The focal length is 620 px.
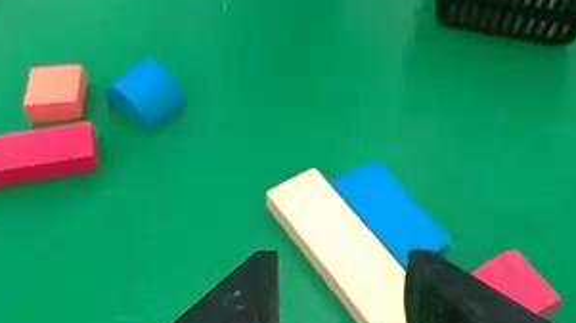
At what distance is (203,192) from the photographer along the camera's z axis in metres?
0.326

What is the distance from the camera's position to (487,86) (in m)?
0.373

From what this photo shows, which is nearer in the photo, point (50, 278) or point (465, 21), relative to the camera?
point (50, 278)

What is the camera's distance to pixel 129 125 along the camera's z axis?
35.7 cm

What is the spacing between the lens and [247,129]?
354 millimetres

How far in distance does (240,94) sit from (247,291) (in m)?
0.292

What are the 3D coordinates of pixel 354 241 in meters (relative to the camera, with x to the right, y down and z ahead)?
(0.031, 0.037, 0.287)

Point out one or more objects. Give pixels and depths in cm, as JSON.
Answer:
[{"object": "cream bar", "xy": [349, 262], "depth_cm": 28.0}]

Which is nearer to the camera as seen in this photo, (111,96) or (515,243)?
(515,243)

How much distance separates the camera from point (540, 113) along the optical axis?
0.359 meters

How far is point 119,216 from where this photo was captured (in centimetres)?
31.6

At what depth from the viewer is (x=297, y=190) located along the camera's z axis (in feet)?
1.006

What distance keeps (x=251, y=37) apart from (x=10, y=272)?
20.5 centimetres

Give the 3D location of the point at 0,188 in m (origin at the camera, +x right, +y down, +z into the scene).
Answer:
(-0.153, 0.014, 0.328)

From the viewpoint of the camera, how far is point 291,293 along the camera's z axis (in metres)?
0.288

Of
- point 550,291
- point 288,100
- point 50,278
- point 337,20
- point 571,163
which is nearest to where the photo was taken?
point 550,291

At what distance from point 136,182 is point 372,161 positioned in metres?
0.127

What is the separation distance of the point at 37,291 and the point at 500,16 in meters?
0.303
